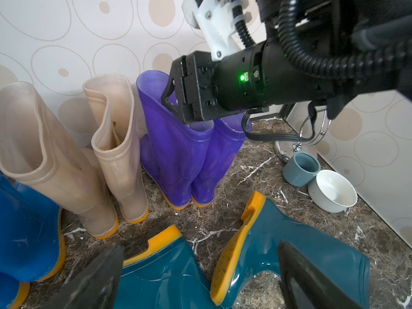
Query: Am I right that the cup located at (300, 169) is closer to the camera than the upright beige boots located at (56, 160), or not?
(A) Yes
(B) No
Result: B
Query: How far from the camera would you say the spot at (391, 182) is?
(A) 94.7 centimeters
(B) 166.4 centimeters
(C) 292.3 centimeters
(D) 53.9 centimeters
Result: D
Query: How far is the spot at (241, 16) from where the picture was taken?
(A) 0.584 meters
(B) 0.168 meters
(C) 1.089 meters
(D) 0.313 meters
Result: B
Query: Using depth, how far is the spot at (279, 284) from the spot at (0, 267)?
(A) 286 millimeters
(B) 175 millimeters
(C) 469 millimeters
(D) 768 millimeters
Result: C
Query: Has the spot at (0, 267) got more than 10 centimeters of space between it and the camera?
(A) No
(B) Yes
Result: B
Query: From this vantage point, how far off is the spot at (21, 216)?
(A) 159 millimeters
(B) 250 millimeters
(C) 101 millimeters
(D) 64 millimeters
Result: B
